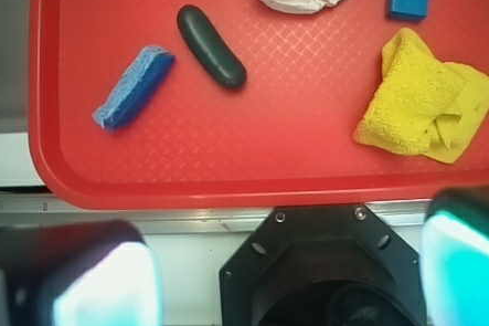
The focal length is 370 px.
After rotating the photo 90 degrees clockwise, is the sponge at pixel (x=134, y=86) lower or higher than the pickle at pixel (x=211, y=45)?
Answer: higher
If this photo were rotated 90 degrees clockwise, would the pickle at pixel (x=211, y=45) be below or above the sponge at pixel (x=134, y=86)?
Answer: below
